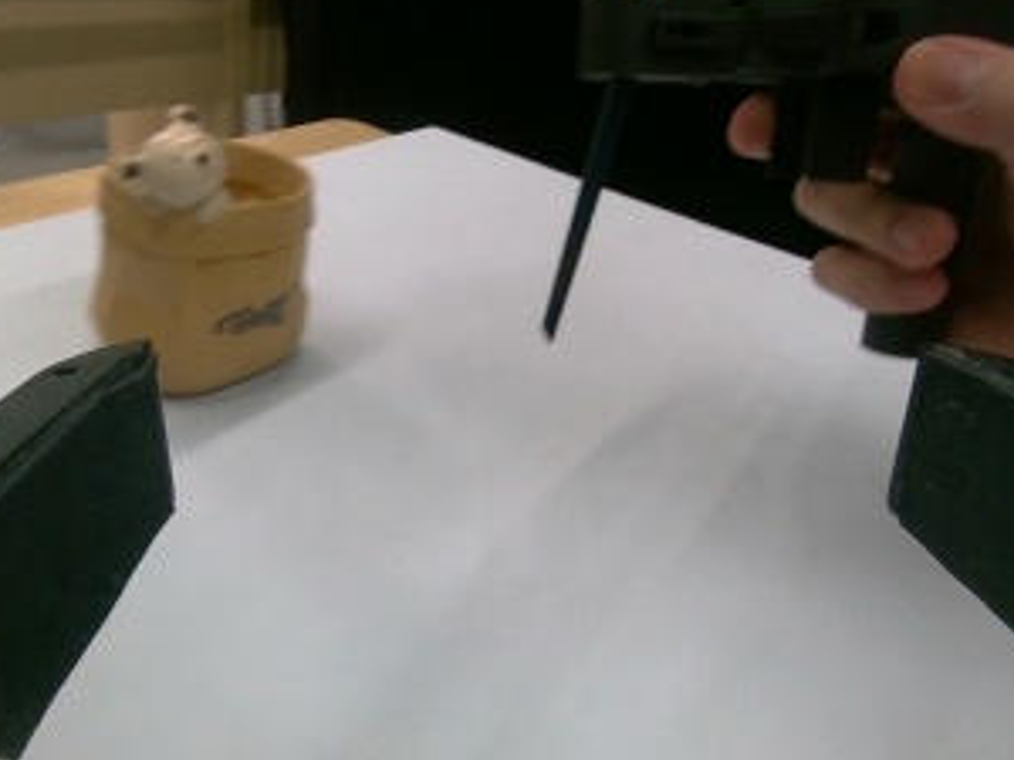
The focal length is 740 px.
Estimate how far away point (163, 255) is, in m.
0.252
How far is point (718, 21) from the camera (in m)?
0.197
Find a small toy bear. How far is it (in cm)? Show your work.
Pixel: (170, 173)
Edge pixels: (150, 139), (221, 211)
Size in the image = sqrt((221 - 150)^2 + (211 - 139)^2) = 101 px
True size ≈ 3.1 cm
Distance = focal length * true size / size in the image = 740 * 3.1 / 101 = 22.7 cm
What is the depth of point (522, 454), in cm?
28.8
